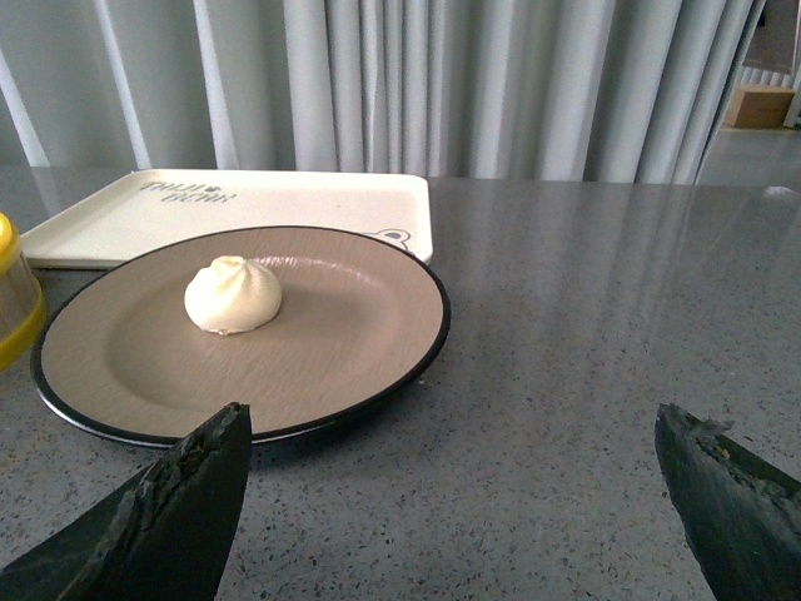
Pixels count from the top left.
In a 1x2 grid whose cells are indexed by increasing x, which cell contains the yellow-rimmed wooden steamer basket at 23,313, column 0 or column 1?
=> Column 0
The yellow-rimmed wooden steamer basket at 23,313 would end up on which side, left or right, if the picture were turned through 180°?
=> Right
